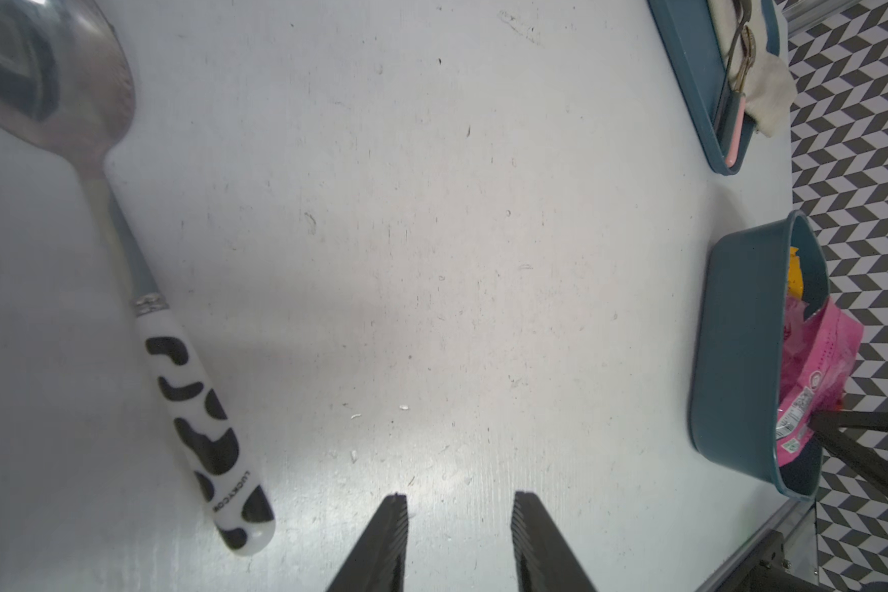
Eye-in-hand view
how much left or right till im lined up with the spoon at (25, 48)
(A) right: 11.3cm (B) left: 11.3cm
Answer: (B) left: 11.3cm
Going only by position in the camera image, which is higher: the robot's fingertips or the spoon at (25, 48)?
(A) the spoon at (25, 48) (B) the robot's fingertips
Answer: (A) the spoon at (25, 48)
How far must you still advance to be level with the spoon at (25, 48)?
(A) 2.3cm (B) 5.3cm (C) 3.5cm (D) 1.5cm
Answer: (B) 5.3cm
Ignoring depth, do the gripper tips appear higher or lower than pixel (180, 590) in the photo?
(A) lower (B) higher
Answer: (B) higher
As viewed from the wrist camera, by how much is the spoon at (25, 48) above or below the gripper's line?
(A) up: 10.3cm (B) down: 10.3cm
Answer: (A) up: 10.3cm
